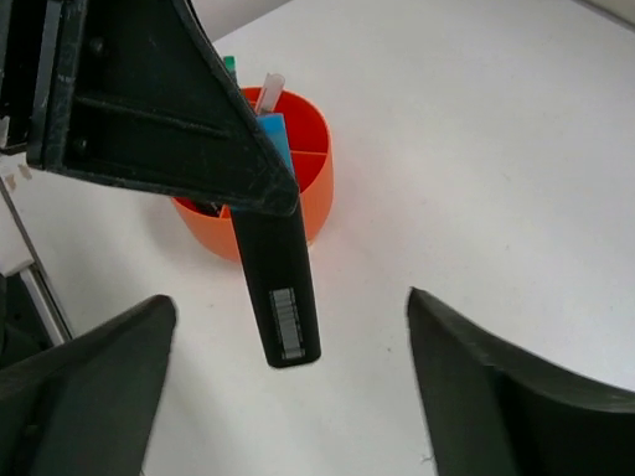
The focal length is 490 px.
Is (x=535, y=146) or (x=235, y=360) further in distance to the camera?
(x=535, y=146)

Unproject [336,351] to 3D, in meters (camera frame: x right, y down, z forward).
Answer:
(0.016, 0.095, 0.411)

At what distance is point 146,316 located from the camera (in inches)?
4.84

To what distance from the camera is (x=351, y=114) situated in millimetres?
550

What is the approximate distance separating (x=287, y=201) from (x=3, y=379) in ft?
0.371

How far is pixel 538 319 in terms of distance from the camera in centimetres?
41.1

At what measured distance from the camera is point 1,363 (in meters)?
0.356

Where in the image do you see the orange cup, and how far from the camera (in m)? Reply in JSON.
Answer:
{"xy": [311, 193], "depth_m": 0.392}

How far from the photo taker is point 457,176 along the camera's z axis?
1.621 feet

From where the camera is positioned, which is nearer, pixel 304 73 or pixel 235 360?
pixel 235 360

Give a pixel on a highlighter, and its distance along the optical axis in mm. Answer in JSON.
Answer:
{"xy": [285, 293], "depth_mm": 196}

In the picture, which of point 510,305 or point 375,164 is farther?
point 375,164

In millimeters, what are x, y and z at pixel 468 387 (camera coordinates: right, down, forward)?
(29, 29, 94)

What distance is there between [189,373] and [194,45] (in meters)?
0.320

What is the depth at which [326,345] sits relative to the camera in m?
0.415

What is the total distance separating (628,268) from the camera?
0.428 m

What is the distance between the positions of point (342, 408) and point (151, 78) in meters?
0.307

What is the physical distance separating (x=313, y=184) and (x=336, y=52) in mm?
290

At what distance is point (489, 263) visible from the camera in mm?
441
